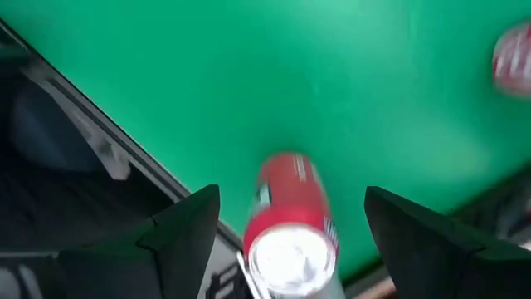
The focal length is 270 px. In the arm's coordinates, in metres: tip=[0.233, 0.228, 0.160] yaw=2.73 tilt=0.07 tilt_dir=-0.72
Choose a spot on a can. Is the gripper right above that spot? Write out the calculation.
Can: at (290, 237)
Spot straight below the gripper: (292, 117)
Offset right in the picture ≈ 0.000 m
Offset up in the picture ≈ -0.047 m
Picture right, in the arm's axes = (cos(yaw), sin(yaw)) = (cos(2.73), sin(2.73)) = (-0.916, 0.400)
Picture up, in the arm's axes = (-sin(yaw), cos(yaw)) = (-0.400, -0.916)
Move = offset right * picture right + offset up * picture up = 0.000 * (-0.916, 0.400) + (-0.047) * (-0.400, -0.916) = (0.019, 0.043) m
New position = tip + move = (0.233, 0.228) + (0.019, 0.043) = (0.252, 0.271) m
Length of the move = sqrt(0.019^2 + 0.043^2) = 0.047 m
Lined up (within 0.02 m)? 0.047 >= 0.02, so no
